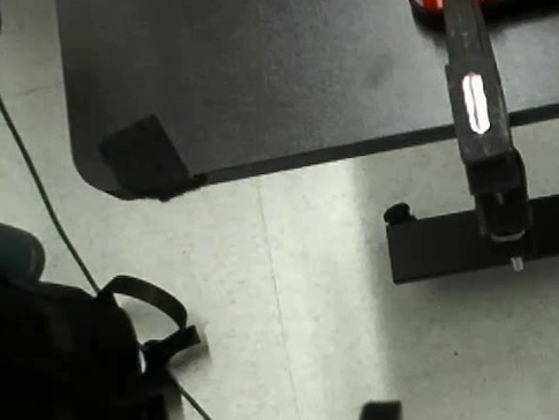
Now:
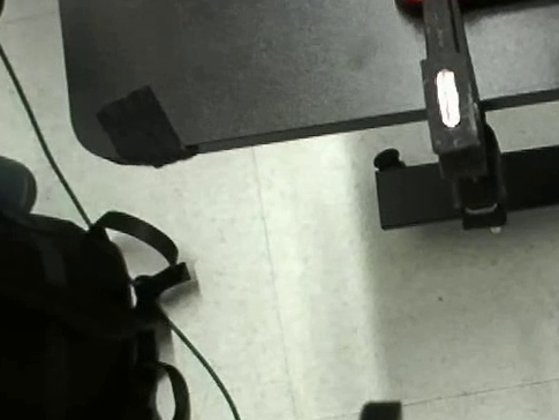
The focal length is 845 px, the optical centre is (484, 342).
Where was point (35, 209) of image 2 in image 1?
[43, 277]
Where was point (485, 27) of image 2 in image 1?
[509, 36]
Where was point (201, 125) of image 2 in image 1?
[209, 152]
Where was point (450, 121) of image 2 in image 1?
[479, 128]
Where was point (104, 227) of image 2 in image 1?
[112, 292]
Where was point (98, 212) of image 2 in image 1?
[106, 278]
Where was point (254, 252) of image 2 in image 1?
[264, 313]
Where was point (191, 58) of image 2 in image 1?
[198, 83]
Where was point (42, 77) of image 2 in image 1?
[50, 146]
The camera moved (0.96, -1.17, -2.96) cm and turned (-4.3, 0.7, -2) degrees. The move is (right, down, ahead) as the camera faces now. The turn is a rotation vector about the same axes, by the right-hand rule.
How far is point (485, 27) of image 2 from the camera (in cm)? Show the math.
Same point in image 1: (509, 36)
Lens distortion: small
Without the rotation = (509, 36) rotated by (4.3, -0.7, 2) degrees = (511, -37)
Parallax in y = -37 - 27 = -64 px
Pixels from centre = -37 - 342 = -379 px
Depth = (focal length * move down - pixels from centre * move ahead) / parallax = (845 * (-1.17) - (-379) * (-2.96)) / (-64) = (-988.65 - 1121.84) / (-64) = -2110.49 / (-64) = 33.0 cm
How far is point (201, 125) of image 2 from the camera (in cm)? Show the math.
Same point in image 1: (209, 152)
Lens distortion: small
Without the rotation = (209, 152) rotated by (4.3, -0.7, 2) degrees = (200, 73)
Parallax in y = 73 - 125 = -52 px
Pixels from centre = 73 - 342 = -269 px
Depth = (focal length * move down - pixels from centre * move ahead) / parallax = (845 * (-1.17) - (-269) * (-2.96)) / (-52) = (-988.65 - 796.24) / (-52) = -1784.89 / (-52) = 34.3 cm
